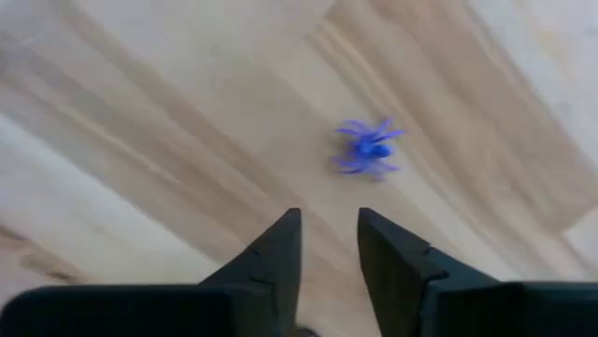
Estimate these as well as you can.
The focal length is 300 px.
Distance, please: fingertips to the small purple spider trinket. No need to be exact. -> 46 mm.
